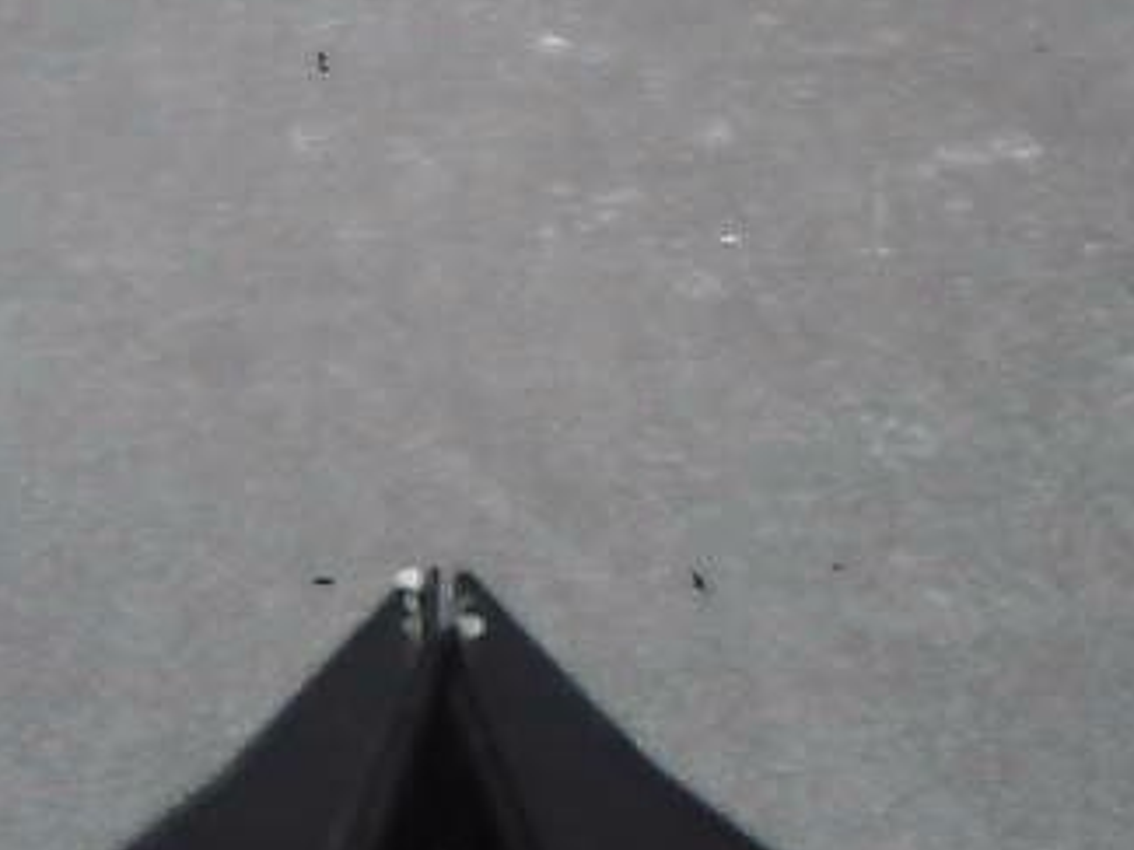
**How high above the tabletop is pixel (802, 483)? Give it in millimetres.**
About 0 mm.

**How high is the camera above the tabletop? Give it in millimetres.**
About 213 mm.

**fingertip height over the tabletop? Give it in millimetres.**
About 118 mm.

